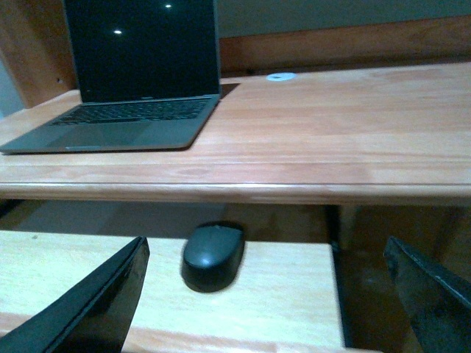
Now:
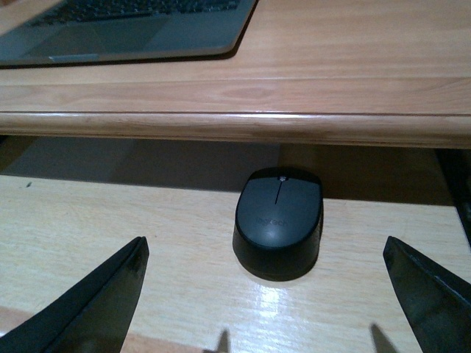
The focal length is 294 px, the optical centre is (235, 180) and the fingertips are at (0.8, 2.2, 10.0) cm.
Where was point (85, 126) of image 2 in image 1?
[87, 192]
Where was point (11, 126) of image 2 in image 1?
[36, 192]
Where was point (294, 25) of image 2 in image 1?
[232, 129]
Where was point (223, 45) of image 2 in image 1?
[182, 142]
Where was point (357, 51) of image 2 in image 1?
[264, 146]
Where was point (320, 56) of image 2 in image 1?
[242, 150]
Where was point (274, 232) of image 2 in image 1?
[206, 257]
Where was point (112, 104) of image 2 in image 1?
[107, 178]
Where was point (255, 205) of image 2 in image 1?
[196, 243]
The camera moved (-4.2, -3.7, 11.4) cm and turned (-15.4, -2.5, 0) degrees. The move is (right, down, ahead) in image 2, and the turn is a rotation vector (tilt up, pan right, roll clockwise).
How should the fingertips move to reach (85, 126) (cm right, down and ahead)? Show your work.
In image 1: (87, 192)
Lens distortion: small
Corrected for the turn = (87, 192) rotated by (15.4, 2.5, 0) degrees = (99, 112)
Parallax in x = 99 - 85 = 14 px
Pixels from centre = 99 - 235 = -136 px
Depth = (focal length · move right - pixels from centre · move ahead) / parallax = (294 · (-4.2) - (-136) · 11.4) / 14 = (-1234.8 - (-1550.4)) / 14 = 315.6 / 14 = 22.5 cm
Right of the camera ≈ -11.7 cm
Down from the camera ≈ -4.1 cm
From the fingertips = (right, down, depth) - fingertips = (-11.7, -4.1, 22.5) - (0.8, 2.2, 10.0) = (-12.5, -6.3, 12.5) cm
If I closed now, would that point be between the fingertips? no
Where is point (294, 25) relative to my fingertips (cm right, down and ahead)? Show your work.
In image 1: (232, 129)
Lens distortion: small
Corrected for the turn = (232, 129) rotated by (15.4, 2.5, 0) degrees = (245, 41)
Parallax in x = 245 - 294 = -49 px
Pixels from centre = 245 - 235 = 10 px
Depth = (focal length · move right - pixels from centre · move ahead) / parallax = (294 · (-4.2) - 10 · 11.4) / (-49) = (-1234.8 - 114) / (-49) = -1348.8 / (-49) = 27.5 cm
Right of the camera = (x - centre x) · depth / focal length = (294 - 235) · 27.5 / 294 = 5.5 cm
Down from the camera = (y - centre y) · depth / focal length = (25 - 180) · 27.5 / 294 = -14.5 cm
From the fingertips = (right, down, depth) - fingertips = (5.5, -14.5, 27.5) - (0.8, 2.2, 10.0) = (4.7, -16.7, 17.5) cm
If I closed now, would that point be between the fingertips? no
